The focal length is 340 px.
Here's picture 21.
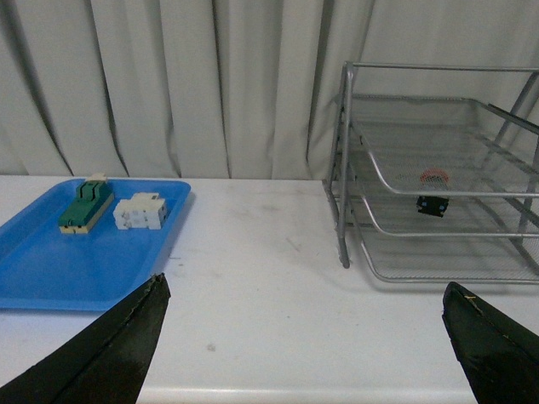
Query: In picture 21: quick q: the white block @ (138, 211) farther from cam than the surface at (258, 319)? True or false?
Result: true
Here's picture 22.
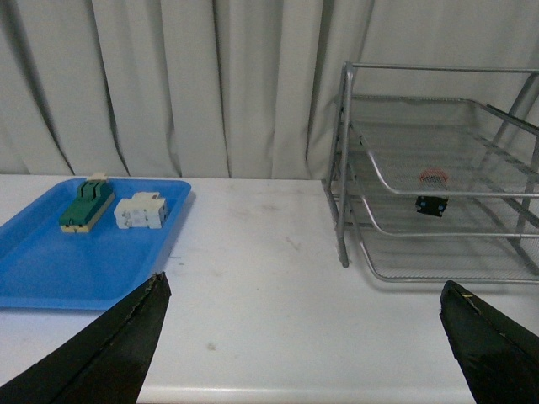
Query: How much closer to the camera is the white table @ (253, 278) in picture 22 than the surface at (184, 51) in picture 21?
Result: 12.1 cm
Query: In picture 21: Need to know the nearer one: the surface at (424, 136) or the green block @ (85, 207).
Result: the green block @ (85, 207)
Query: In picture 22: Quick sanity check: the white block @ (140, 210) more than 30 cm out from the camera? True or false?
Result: true
